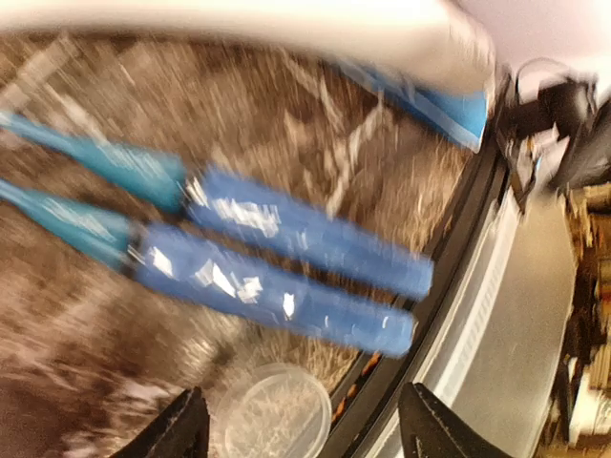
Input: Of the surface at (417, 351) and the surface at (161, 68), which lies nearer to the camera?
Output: The surface at (161, 68).
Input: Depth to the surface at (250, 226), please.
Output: 13.0 centimeters.
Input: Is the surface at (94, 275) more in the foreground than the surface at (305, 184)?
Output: Yes.
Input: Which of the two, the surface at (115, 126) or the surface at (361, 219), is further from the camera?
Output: The surface at (361, 219).
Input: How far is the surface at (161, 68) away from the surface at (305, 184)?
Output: 10.0 centimeters.
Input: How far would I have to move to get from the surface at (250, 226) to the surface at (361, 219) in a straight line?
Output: 9.0 centimeters.
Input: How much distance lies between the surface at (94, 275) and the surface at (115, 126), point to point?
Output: 6.6 centimeters.
